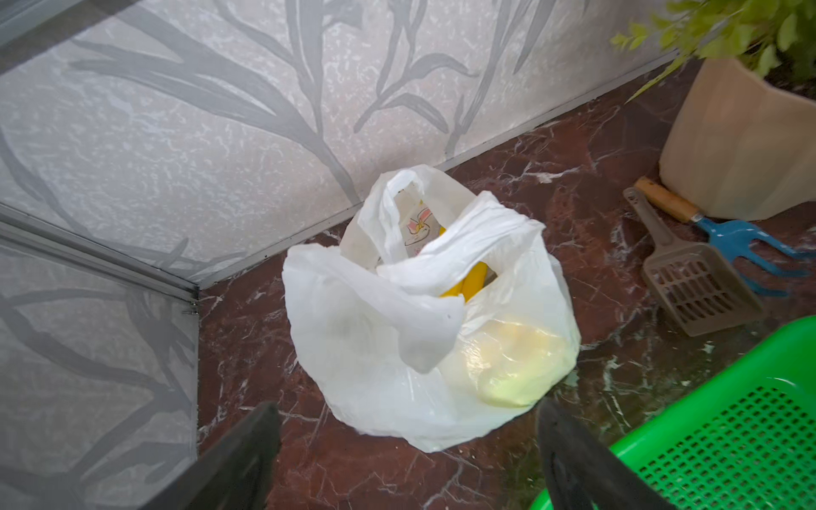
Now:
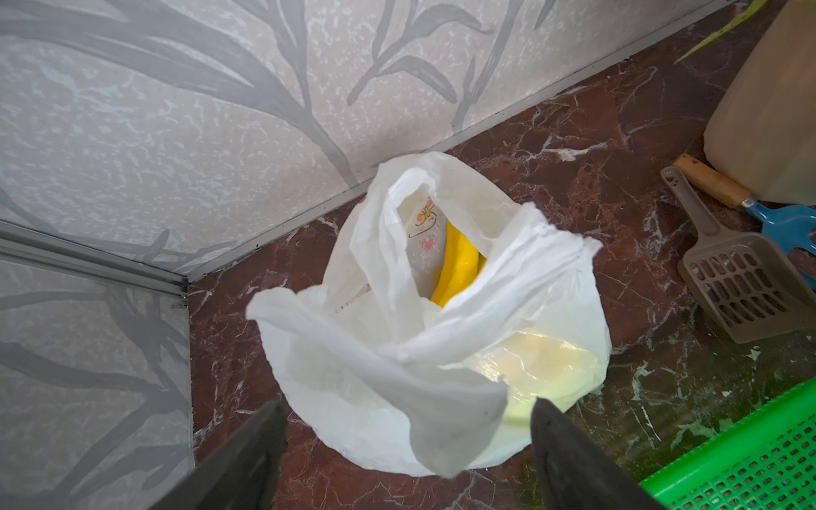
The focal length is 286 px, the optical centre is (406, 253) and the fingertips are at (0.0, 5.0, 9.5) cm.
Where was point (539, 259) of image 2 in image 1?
[489, 222]
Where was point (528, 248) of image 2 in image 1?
[480, 215]
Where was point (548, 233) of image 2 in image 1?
[496, 207]
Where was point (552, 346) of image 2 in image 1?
[527, 333]
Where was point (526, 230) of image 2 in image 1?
[481, 204]
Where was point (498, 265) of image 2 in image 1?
[460, 226]
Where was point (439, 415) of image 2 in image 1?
[420, 327]
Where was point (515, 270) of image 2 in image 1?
[471, 228]
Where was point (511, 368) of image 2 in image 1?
[491, 351]
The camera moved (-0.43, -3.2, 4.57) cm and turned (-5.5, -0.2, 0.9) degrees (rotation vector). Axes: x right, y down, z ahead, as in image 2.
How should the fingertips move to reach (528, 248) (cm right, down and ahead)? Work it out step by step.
In image 1: (480, 215)
Lens distortion: small
With the camera's turn undone = (480, 215) rotated by (5.5, 0.2, -0.9) degrees = (482, 185)
Shift in y = 185 - 248 = -63 px
Pixels from centre = 185 - 253 = -68 px
Depth = (focal length * move down - pixels from centre * move ahead) / shift = (286 * (-3.2) - (-68) * 4.57) / (-63) = (-915.2 - (-310.76)) / (-63) = -604.44 / (-63) = 9.6 cm
Right of the camera = (x - centre x) * depth / focal length = (528 - 406) * 9.6 / 286 = 4.1 cm
Down from the camera = (y - centre y) * depth / focal length = (248 - 253) * 9.6 / 286 = -0.2 cm
From the fingertips = (right, down, depth) - fingertips = (4.1, -0.2, 9.6) - (0.0, 5.0, 9.5) = (4.1, -5.2, 0.1) cm
Would closing now pinch that exact spot? no
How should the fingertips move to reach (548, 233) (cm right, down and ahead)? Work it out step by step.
In image 1: (496, 207)
Lens distortion: small
With the camera's turn undone = (496, 207) rotated by (5.5, 0.2, -0.9) degrees = (498, 177)
Shift in y = 177 - 233 = -56 px
Pixels from centre = 177 - 253 = -76 px
Depth = (focal length * move down - pixels from centre * move ahead) / shift = (286 * (-3.2) - (-76) * 4.57) / (-56) = (-915.2 - (-347.32)) / (-56) = -567.88 / (-56) = 10.1 cm
Right of the camera = (x - centre x) * depth / focal length = (548 - 406) * 10.1 / 286 = 5.0 cm
Down from the camera = (y - centre y) * depth / focal length = (233 - 253) * 10.1 / 286 = -0.7 cm
From the fingertips = (right, down, depth) - fingertips = (5.0, -0.7, 10.1) - (0.0, 5.0, 9.5) = (5.0, -5.7, 0.6) cm
Would closing now pinch that exact spot? no
